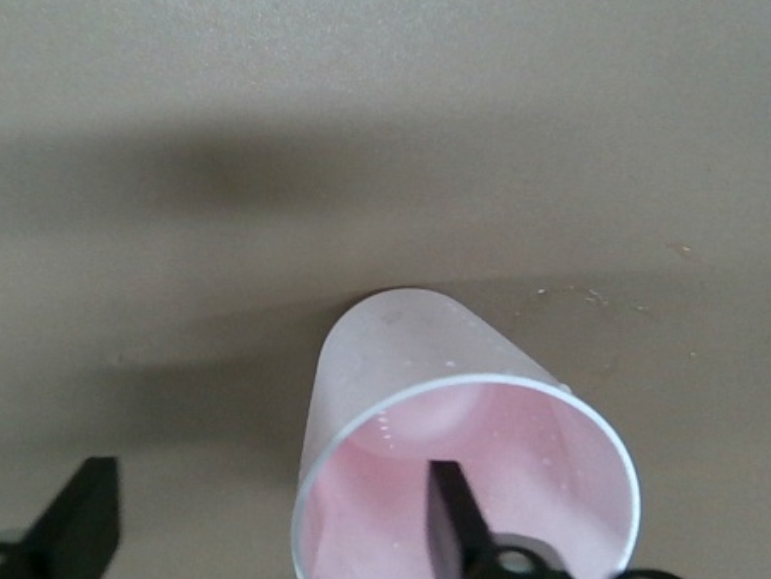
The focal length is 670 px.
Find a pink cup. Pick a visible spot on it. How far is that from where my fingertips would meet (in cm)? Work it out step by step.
Where the fingertips would meet: pixel (273, 486), depth ≈ 16.4 cm
Pink cup: pixel (418, 382), depth ≈ 13.2 cm
Forward = object depth − fingertip depth = 13.2 − 16.4 = -3.2 cm
Right of the fingertips ≈ 3.1 cm
Down from the fingertips ≈ -3.3 cm
Total distance = √(forward² + right² + down²) = √((-3.2)² + 3.1² + (-3.3)²) = 5.5 cm
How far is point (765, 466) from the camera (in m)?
0.239
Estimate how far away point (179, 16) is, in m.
0.187
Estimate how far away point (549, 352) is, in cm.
22.2
